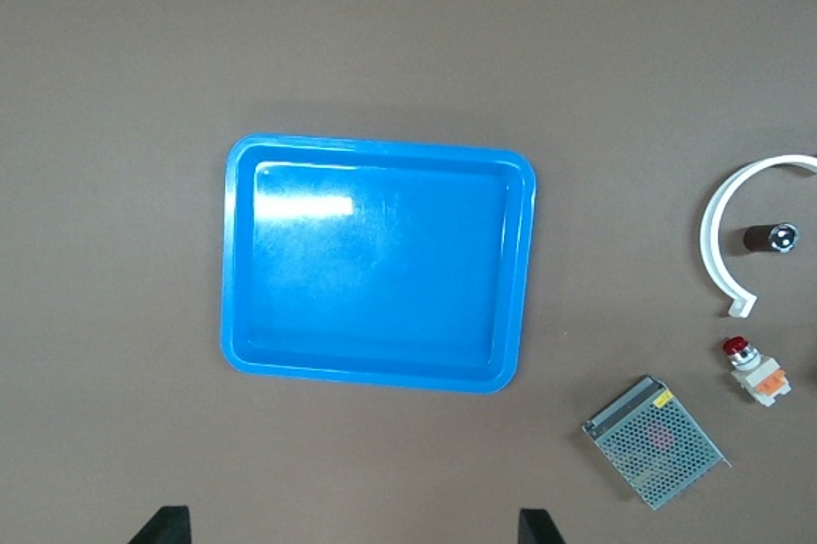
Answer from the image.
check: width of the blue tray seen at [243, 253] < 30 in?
yes
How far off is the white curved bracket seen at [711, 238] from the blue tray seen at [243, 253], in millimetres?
515 mm
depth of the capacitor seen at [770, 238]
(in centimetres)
57.5 cm
